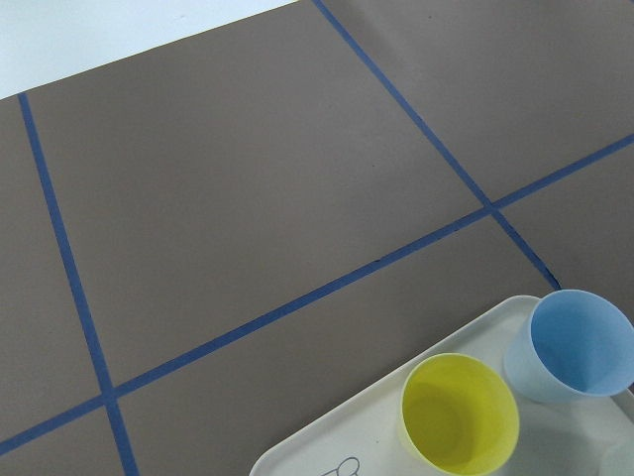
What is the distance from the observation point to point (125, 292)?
433 mm

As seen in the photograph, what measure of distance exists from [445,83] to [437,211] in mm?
186

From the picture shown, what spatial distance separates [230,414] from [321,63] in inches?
16.67

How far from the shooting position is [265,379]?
395 mm

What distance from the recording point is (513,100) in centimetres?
54.9

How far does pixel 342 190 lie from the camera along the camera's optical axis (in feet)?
1.599

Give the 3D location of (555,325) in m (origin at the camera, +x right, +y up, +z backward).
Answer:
(0.198, -0.071, -0.384)

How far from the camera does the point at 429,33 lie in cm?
60.7

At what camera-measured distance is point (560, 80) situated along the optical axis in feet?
1.848

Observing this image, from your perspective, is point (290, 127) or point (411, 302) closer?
point (411, 302)

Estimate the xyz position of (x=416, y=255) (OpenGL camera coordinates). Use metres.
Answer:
(0.097, -0.014, -0.451)

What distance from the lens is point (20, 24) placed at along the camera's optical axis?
30.52 inches

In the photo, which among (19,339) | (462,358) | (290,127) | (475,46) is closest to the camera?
(462,358)

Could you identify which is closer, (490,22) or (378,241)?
(378,241)

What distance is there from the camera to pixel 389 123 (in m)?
0.533

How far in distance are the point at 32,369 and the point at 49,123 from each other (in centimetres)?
29.0

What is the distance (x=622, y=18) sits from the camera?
621mm

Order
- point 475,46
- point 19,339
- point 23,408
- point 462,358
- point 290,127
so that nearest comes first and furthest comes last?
point 462,358 < point 23,408 < point 19,339 < point 290,127 < point 475,46

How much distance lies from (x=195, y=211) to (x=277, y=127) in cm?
13.9

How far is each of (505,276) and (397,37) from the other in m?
0.349

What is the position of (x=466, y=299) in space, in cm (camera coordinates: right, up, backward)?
(13.8, -5.5, -42.9)

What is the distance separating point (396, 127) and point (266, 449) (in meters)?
0.362
